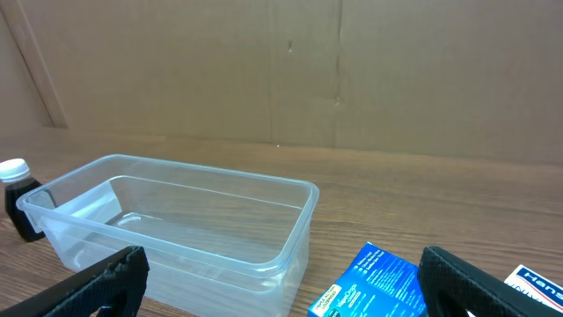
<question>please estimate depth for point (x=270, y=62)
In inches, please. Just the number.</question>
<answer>24.0</answer>
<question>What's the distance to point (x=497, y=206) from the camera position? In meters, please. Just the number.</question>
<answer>0.415</answer>
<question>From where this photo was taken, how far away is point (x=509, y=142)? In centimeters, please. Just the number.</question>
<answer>53.1</answer>
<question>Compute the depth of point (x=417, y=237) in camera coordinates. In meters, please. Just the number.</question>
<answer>0.368</answer>
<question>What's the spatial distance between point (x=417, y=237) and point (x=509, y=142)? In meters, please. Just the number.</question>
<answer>0.329</answer>
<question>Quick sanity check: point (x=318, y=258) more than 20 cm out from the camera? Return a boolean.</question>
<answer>True</answer>
